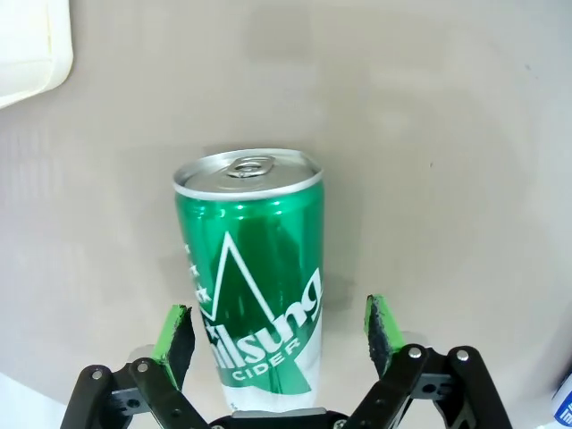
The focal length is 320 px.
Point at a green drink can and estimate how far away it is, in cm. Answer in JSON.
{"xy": [254, 267], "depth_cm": 10.1}
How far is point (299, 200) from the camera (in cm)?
9.6
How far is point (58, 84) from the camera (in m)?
0.120
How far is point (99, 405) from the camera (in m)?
0.075
